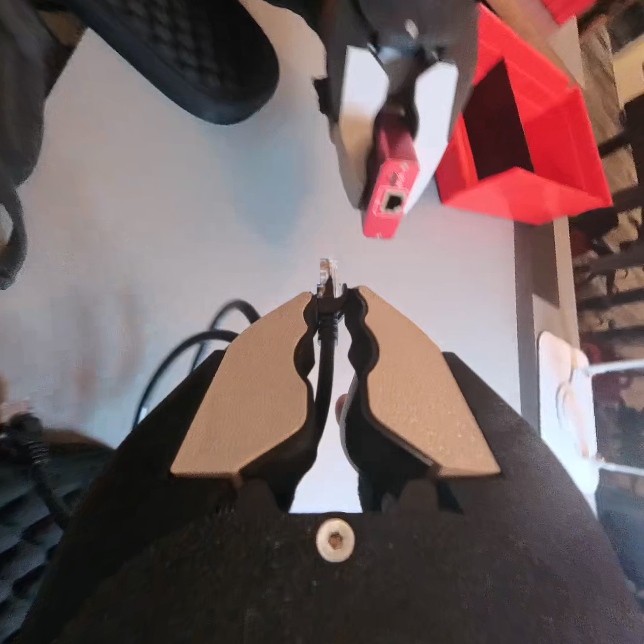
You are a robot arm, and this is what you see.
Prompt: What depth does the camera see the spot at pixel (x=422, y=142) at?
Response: around 0.21 metres

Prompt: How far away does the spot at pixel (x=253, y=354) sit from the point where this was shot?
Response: around 0.09 metres

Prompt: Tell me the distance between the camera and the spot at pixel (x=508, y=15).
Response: around 0.57 metres

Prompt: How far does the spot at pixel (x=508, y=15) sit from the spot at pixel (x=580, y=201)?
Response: around 0.41 metres

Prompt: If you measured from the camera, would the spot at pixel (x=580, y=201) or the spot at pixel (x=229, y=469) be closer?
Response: the spot at pixel (x=229, y=469)

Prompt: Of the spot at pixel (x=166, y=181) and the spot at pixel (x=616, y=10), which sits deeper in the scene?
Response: the spot at pixel (x=616, y=10)

